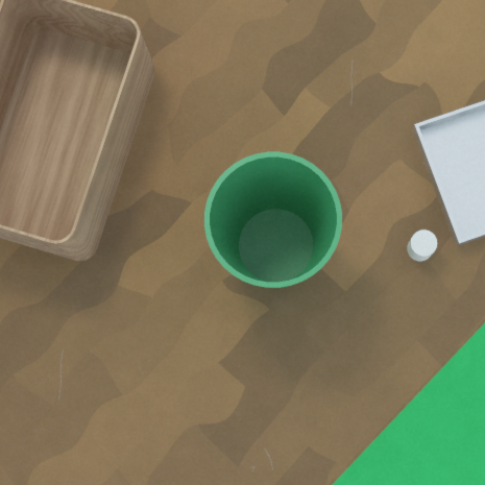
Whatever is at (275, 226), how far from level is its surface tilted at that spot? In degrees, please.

approx. 0°

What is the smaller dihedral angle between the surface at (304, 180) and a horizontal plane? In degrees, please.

approx. 83°

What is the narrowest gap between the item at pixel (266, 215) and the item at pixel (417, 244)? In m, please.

approx. 0.054 meters

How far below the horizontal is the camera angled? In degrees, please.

approx. 80°

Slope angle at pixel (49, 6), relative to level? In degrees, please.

approx. 90°

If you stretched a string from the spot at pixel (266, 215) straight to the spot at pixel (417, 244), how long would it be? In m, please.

approx. 0.099 meters

